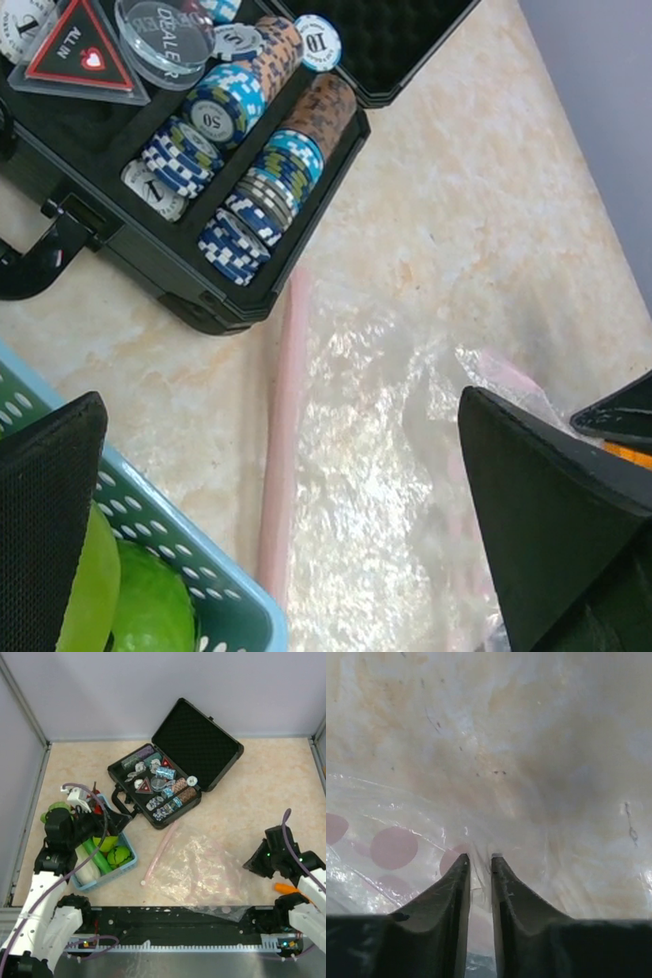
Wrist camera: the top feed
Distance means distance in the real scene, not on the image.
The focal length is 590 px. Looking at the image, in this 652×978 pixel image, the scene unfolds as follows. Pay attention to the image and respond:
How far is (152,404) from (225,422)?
0.046 m

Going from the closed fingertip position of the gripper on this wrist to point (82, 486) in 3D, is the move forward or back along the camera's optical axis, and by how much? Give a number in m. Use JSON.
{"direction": "back", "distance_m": 0.021}

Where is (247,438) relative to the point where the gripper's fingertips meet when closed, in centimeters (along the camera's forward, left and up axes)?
(20.6, 3.7, -5.0)

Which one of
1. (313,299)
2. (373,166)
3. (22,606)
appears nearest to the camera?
(22,606)

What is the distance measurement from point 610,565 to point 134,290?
298 mm

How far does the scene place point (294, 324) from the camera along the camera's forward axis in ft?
1.321

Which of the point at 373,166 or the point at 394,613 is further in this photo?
the point at 373,166

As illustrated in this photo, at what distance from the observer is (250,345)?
0.374 m

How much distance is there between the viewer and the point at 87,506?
0.131 meters

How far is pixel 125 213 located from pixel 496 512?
9.07 inches

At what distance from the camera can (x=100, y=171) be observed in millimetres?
283

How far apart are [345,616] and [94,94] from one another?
0.336 metres

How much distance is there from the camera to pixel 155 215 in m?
0.297

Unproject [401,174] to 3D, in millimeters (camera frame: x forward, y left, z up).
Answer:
(527, -66, 135)

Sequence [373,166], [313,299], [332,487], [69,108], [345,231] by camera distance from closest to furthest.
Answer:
[69,108], [332,487], [313,299], [345,231], [373,166]

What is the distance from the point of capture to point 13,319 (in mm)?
287

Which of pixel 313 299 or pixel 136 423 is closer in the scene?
pixel 136 423

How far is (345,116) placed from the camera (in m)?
0.396

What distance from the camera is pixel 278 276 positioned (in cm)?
33.8

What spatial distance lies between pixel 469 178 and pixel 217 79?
0.337 m

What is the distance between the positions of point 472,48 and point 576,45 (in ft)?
0.787

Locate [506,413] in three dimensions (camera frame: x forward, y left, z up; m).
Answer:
(0.123, -0.037, -0.018)

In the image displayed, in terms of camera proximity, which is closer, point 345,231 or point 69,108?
point 69,108

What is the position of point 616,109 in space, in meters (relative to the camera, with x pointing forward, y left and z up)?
(0.810, -0.389, 0.291)

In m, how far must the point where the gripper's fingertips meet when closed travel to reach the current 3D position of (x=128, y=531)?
0.146

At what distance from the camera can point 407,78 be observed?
0.438m

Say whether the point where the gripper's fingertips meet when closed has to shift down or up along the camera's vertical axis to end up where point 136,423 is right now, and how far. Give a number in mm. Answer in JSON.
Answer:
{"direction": "down", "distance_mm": 34}
